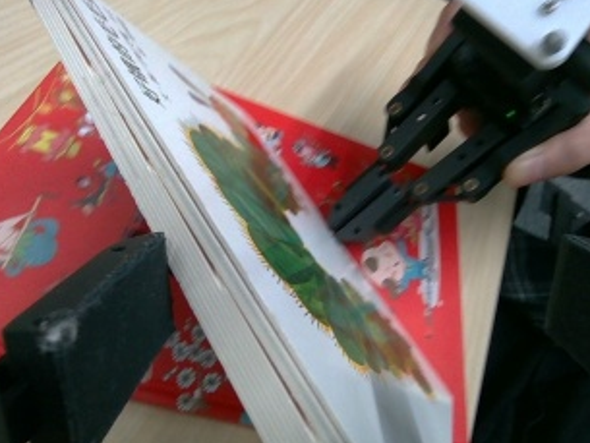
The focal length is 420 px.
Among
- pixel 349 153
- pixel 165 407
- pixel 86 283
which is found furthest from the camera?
pixel 349 153

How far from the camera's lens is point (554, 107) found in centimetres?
17.3

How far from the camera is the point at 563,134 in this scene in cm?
17.6

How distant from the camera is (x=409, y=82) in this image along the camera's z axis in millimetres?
206

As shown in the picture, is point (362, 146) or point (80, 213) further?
point (362, 146)

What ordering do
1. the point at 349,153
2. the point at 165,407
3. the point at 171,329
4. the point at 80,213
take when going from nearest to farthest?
the point at 171,329, the point at 165,407, the point at 80,213, the point at 349,153

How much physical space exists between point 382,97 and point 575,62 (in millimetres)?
171

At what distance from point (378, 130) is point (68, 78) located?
19.1 cm

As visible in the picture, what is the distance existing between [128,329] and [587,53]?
0.183 meters

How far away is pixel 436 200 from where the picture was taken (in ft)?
0.650

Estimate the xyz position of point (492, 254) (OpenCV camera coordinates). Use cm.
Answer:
(13.1, 2.2, 26.9)

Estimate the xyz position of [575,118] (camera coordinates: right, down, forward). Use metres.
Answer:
(0.119, -0.044, 0.170)

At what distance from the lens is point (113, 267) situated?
2.90 inches

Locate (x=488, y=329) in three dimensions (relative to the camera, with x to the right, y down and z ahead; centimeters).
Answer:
(11.3, 6.3, 23.7)

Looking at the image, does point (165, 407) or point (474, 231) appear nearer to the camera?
point (165, 407)

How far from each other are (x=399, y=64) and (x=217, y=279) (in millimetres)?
305

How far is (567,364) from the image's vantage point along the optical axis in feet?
0.914

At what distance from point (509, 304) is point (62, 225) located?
29.1 centimetres

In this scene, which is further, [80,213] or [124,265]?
[80,213]

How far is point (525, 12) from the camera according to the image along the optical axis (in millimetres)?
138

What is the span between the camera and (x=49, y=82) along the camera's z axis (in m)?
0.223

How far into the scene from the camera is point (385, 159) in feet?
0.690

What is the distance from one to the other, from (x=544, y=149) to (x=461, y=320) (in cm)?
9.9
